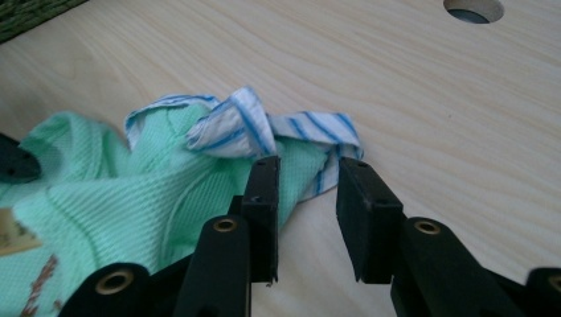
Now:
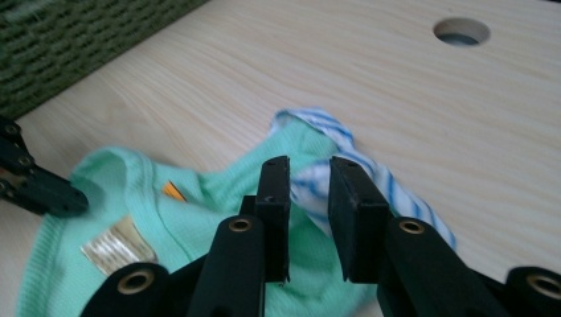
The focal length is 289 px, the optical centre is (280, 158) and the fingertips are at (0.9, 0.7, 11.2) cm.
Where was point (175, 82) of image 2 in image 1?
[152, 37]
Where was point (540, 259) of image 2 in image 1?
[536, 255]
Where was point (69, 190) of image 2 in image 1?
[16, 152]
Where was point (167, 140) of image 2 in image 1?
[140, 102]
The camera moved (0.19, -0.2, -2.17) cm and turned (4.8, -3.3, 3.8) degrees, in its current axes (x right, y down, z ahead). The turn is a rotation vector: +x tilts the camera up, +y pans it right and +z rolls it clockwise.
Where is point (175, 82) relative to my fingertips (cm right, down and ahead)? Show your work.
In image 1: (152, 37)
Lens distortion: small
Without the rotation = (152, 37) rotated by (-4.8, 3.3, -3.8) degrees = (168, 75)
Shift in x = 168 - 175 = -7 px, too small to triangulate
Depth: about 28.9 cm
Right of the camera = (x - centre x) * depth / focal length = (175 - 280) * 28.9 / 289 = -10.5 cm
Down from the camera = (y - centre y) * depth / focal length = (82 - 158) * 28.9 / 289 = -7.6 cm
Offset = (right, down, depth) - fingertips = (-10.5, -7.6, 28.9) - (0.9, 0.7, 11.2) = (-11.4, -8.3, 17.7) cm
Between the fingers? no
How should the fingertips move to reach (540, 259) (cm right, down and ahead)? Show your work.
In image 1: (536, 255)
Lens distortion: small
Without the rotation = (536, 255) rotated by (-4.8, 3.3, -3.8) degrees = (584, 270)
Shift in x = 584 - 540 = 44 px
Pixels from centre = 584 - 280 = 304 px
Depth = (focal length * move right - pixels from centre * move ahead) / shift = (289 * 0.19 - 304 * (-2.17)) / 44 = (54.91 - (-659.68)) / 44 = 714.59 / 44 = 16.2 cm
Right of the camera: about 14.7 cm
Down from the camera: about 5.8 cm
Offset = (right, down, depth) - fingertips = (14.7, 5.8, 16.2) - (0.9, 0.7, 11.2) = (13.8, 5.1, 5.0) cm
Between the fingers? no
